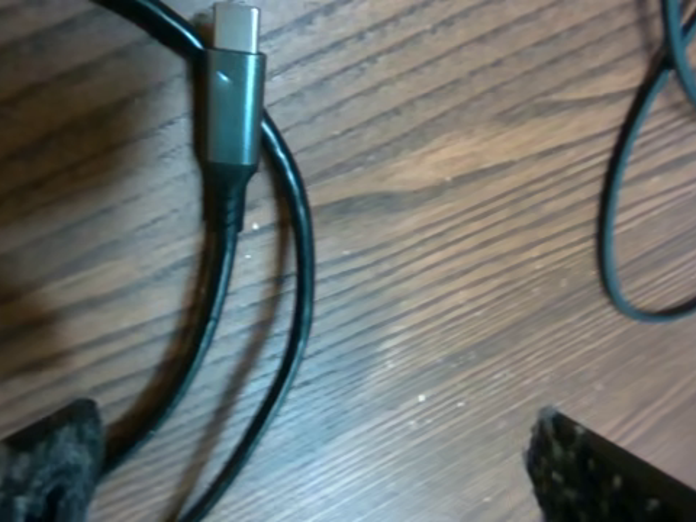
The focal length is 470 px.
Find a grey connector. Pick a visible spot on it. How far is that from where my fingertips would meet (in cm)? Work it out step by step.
Where the fingertips would meet: at (317, 428), depth ≈ 9.5 cm
Grey connector: at (235, 71), depth ≈ 8.8 cm
Forward = object depth − fingertip depth = 8.8 − 9.5 = -0.7 cm
Right of the fingertips ≈ -1.5 cm
Down from the fingertips ≈ -6.9 cm
Total distance = √(forward² + right² + down²) = √((-0.7)² + (-1.5)² + (-6.9)²) = 7.1 cm
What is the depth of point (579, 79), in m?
0.134
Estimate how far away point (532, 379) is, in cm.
18.0
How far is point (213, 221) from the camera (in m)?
0.106
